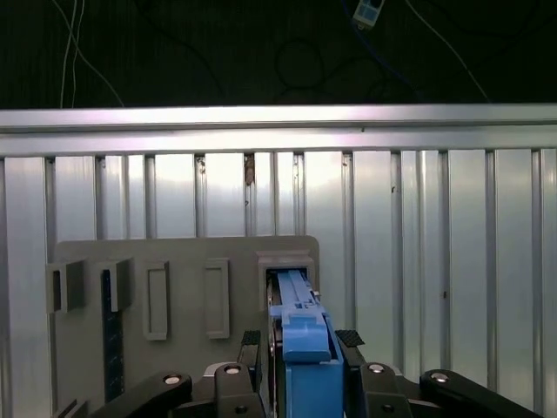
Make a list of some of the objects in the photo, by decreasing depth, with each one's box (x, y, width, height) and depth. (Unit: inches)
gray plastic holder board: [45, 236, 274, 177], 10.5 in
dark blue strip: [101, 271, 23, 131], 9.9 in

